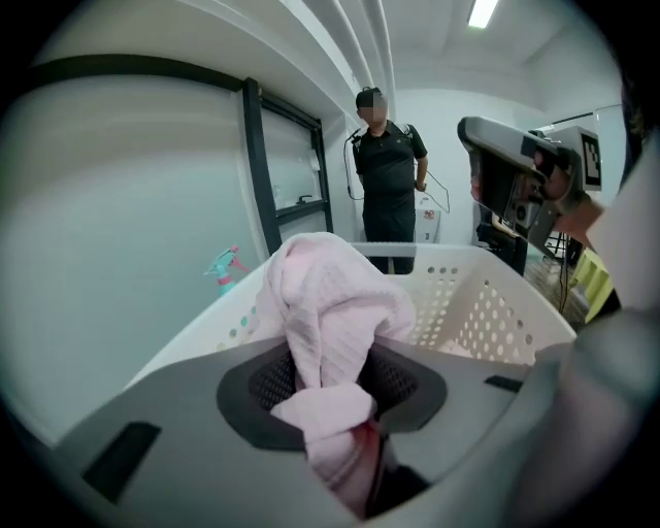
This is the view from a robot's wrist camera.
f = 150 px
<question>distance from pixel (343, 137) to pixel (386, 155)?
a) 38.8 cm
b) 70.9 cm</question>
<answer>b</answer>
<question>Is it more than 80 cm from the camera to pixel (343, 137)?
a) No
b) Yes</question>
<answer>b</answer>
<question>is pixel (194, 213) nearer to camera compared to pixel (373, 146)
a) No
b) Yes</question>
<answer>b</answer>
